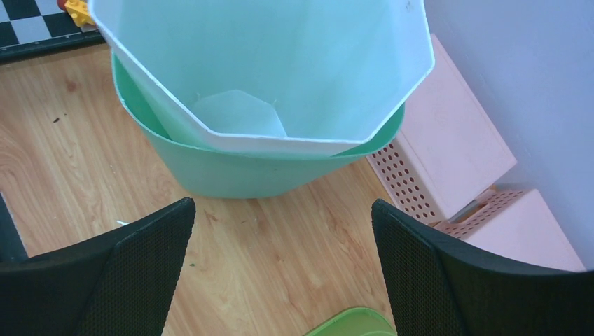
Q: What is the depth gap between the gripper fingertips and the green container at pixel (359, 321), along the approach direction only?
A: 2.3 cm
Q: Measure the sideways offset of the green container at pixel (359, 321) from the jaws.
A: Right: 9.6 cm
Q: How far do I shift left or right to line up with the white container at pixel (328, 59)?
A: Right: 4.4 cm
